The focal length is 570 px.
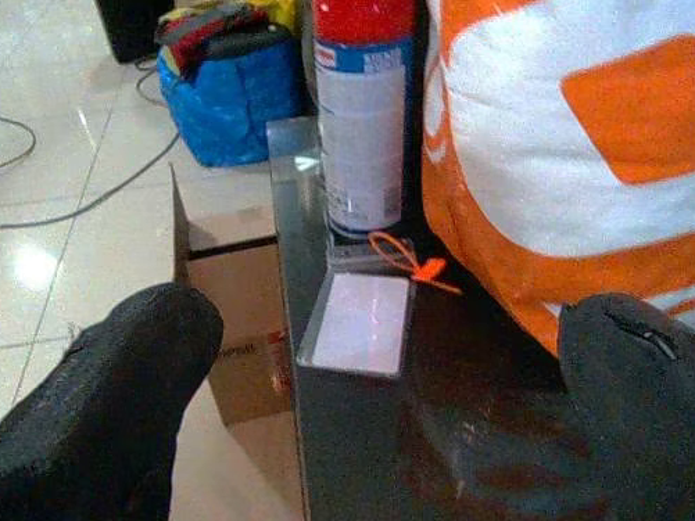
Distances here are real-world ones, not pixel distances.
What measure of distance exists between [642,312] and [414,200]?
0.35 meters

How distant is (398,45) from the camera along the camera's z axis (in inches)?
13.05

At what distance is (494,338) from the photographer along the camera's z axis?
1.148 feet

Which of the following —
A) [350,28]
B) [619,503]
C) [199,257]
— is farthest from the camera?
[199,257]

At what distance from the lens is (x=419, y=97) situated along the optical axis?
374 mm

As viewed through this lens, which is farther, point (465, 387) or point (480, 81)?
point (465, 387)

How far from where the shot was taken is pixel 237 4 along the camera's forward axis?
133.5 centimetres

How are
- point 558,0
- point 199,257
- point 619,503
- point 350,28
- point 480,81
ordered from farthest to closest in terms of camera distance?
point 199,257 > point 350,28 > point 480,81 > point 558,0 > point 619,503

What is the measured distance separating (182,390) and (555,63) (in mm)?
205

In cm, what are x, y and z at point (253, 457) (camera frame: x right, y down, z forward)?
(-17.4, 36.5, 101.9)

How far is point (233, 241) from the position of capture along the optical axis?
896 millimetres

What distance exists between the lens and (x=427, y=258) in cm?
40.0

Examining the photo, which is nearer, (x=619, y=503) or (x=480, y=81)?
(x=619, y=503)

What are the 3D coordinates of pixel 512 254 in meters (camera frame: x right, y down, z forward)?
(0.085, -0.003, 0.293)

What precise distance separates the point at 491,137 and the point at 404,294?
13.5 cm

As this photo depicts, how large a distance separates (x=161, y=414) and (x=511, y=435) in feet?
0.85

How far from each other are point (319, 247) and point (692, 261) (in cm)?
24.1

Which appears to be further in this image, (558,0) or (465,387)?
(465,387)

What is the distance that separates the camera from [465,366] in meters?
0.34

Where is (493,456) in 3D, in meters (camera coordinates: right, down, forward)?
(0.076, 0.104, 0.293)

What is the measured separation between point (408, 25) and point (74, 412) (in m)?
0.31

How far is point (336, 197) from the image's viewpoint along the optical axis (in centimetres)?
40.9

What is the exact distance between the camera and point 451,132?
11.57 inches
